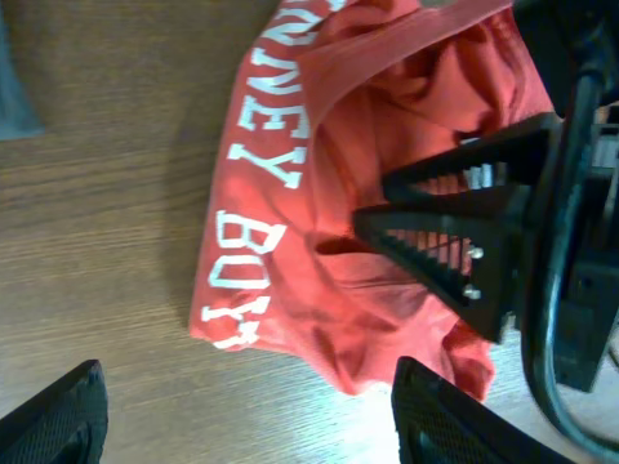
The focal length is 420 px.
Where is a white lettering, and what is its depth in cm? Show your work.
Location: (246, 259)
Endpoints: (239, 255), (239, 288)
Apparent size = 288 - 255 = 33 px
Physical size ≈ 1.6 cm
Distance from the camera = focal length × physical size / apparent size = 420 × 1.6 / 33 = 20.4 cm
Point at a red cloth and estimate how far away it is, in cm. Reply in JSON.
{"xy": [378, 79], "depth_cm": 21.7}
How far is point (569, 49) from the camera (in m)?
0.119
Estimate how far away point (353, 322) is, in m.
0.241
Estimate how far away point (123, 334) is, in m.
0.239
